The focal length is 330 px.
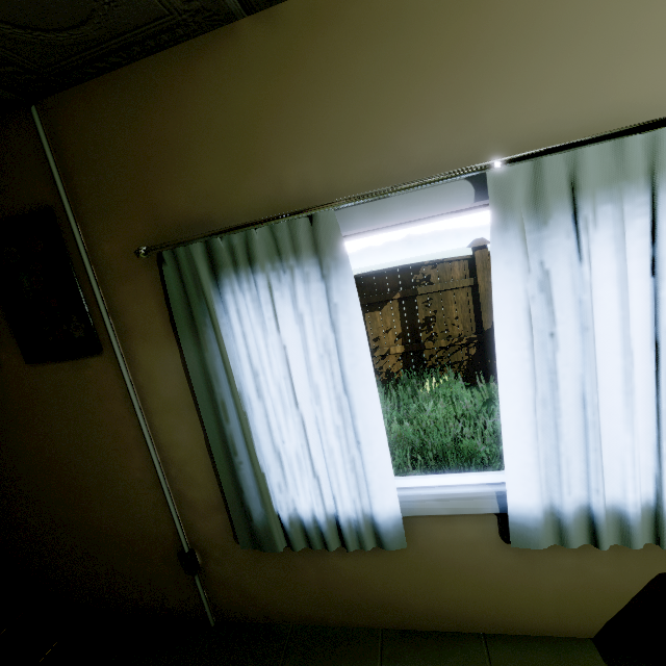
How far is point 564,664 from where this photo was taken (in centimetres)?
147

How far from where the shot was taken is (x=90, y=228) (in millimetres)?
1508

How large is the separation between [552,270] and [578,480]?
0.85 metres

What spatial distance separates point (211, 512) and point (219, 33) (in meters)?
2.14

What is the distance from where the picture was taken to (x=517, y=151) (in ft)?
3.73

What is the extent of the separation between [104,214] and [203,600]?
2125 mm

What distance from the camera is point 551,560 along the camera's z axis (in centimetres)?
148

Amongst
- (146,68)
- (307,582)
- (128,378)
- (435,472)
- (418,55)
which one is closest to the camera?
(418,55)

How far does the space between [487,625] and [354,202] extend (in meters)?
2.06

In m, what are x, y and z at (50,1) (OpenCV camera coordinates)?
(-0.83, -0.98, 0.98)

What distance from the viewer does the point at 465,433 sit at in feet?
13.4

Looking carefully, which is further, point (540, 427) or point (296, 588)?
point (296, 588)

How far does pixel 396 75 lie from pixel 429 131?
22cm

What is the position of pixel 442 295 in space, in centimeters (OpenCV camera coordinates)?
(195, -68, 593)

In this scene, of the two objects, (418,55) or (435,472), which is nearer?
(418,55)

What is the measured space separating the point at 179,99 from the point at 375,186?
843 millimetres

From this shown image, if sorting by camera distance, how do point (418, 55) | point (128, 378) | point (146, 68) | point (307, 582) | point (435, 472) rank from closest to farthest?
1. point (418, 55)
2. point (146, 68)
3. point (128, 378)
4. point (307, 582)
5. point (435, 472)

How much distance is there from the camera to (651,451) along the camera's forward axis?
125 cm

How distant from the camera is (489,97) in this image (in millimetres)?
1115

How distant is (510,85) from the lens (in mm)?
1098

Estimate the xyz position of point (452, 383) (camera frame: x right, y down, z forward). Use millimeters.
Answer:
(2071, 877, 5789)

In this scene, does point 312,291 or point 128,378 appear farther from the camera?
point 128,378

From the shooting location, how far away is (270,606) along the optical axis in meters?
1.87
